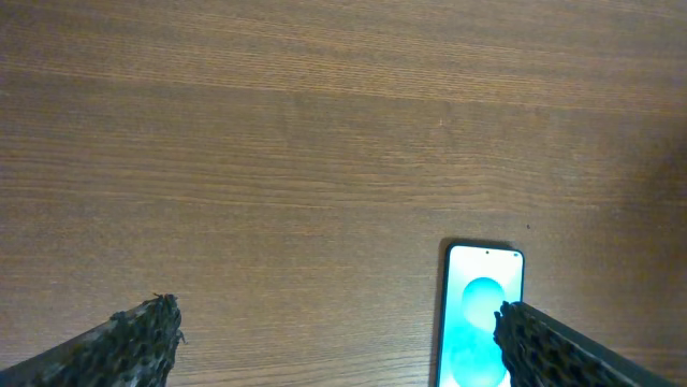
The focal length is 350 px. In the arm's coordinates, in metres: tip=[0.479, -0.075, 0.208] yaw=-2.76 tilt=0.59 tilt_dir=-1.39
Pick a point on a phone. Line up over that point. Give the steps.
Phone: pixel (483, 269)
Spot straight below the gripper: (309, 260)
Offset right in the image ≈ 0.160 m
Offset up in the image ≈ -0.007 m
Image right, in the arm's axes = (cos(yaw), sin(yaw)) = (cos(-2.76), sin(-2.76)) = (-0.928, -0.372)
Image up, in the arm's axes = (-sin(yaw), cos(yaw)) = (0.372, -0.928)
Move = offset right × image right + offset up × image up = 0.160 × (-0.928, -0.372) + (-0.007) × (0.372, -0.928) = (-0.151, -0.053) m
Target = tip + move = (0.479, -0.075) + (-0.151, -0.053) = (0.328, -0.128) m
Distance to move = √((-0.151)² + (-0.053)²) = 0.160 m
Already lined up (within 0.02 m)? 0.160 ≥ 0.02, so no
